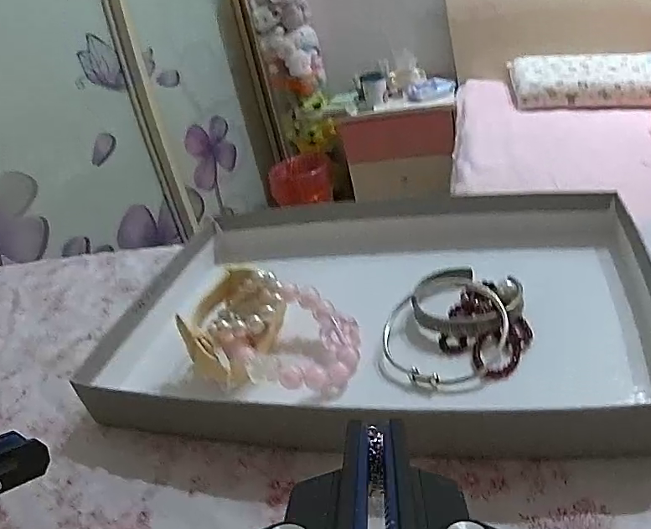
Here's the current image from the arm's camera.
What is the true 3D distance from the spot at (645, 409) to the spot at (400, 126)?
71.0 inches

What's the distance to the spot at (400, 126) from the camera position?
73.6 inches

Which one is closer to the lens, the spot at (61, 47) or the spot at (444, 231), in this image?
the spot at (444, 231)

